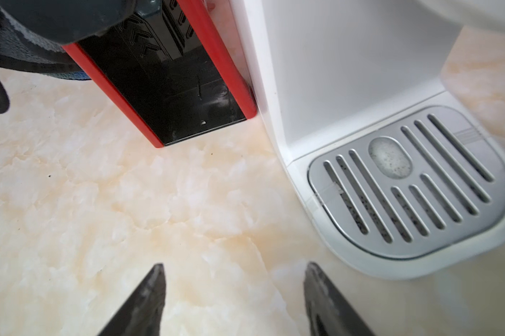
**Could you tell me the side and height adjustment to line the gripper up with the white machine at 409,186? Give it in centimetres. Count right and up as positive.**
[10.4, 0.1]

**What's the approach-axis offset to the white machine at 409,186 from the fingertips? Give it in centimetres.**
5.7

